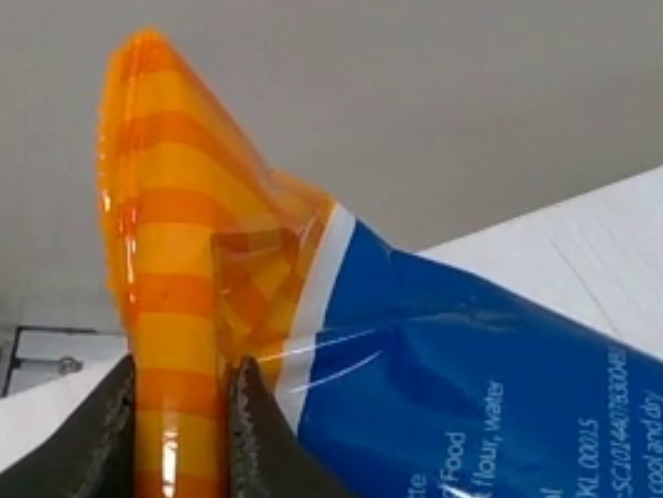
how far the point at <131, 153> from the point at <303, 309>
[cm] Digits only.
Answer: 3.9
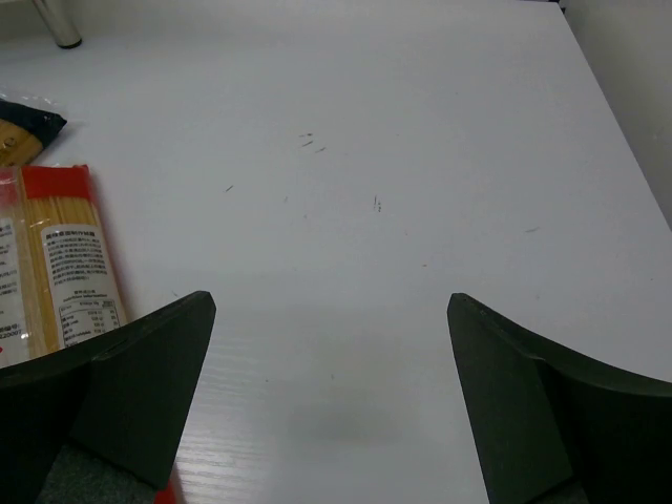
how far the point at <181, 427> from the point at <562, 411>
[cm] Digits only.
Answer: 10.4
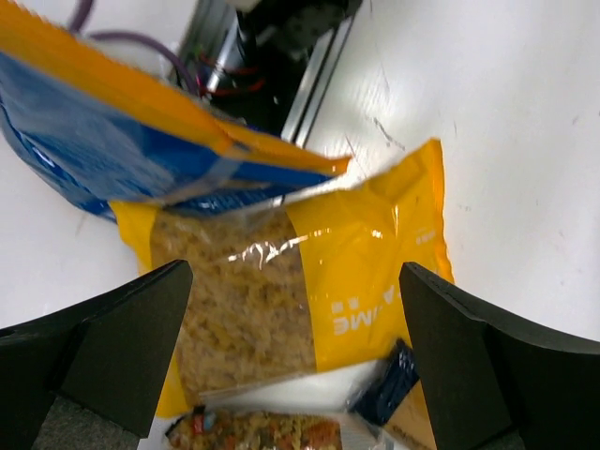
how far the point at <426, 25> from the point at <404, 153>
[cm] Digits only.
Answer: 12.7
